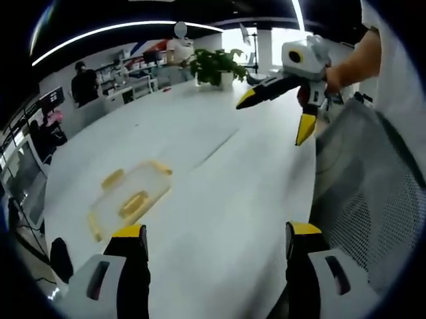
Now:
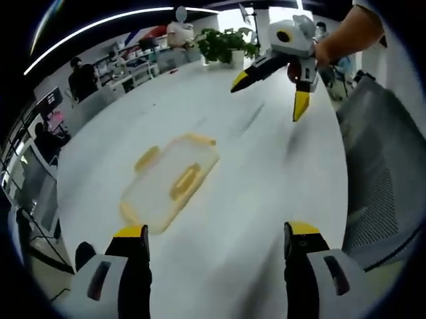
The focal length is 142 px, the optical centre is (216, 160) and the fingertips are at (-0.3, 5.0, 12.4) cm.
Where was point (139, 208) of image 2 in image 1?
[102, 220]
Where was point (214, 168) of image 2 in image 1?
[163, 196]
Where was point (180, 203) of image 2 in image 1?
[128, 222]
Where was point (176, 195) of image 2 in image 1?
[124, 215]
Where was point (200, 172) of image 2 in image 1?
[147, 198]
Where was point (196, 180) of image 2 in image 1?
[143, 204]
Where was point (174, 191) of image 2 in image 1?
[122, 212]
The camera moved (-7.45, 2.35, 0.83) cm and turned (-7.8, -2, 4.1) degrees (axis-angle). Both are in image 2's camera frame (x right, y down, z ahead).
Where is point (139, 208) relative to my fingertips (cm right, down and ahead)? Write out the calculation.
Same point in image 1: (102, 220)
Lens distortion: too large to triangulate
Depth by eye ~ 18.9 cm
Right of the camera ~ -12.2 cm
Down from the camera ~ 7.5 cm
From the fingertips = (right, down, depth) - fingertips = (-12.2, 7.5, 18.9) - (-0.3, 5.0, 12.4) = (-11.9, 2.5, 6.5) cm
Would closing now pinch that exact spot? no
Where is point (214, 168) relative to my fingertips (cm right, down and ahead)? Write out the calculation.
Same point in image 1: (163, 196)
Lens distortion: too large to triangulate
Depth by eye ~ 22.5 cm
Right of the camera = (x - centre x) * depth / focal length = (214 - 216) * 22.5 / 142 = -0.3 cm
Down from the camera = (y - centre y) * depth / focal length = (168 - 160) * 22.5 / 142 = 1.3 cm
From the fingertips = (right, down, depth) - fingertips = (-0.3, 1.3, 22.5) - (-0.3, 5.0, 12.4) = (0.0, -3.7, 10.1) cm
Would closing now pinch that exact spot? no
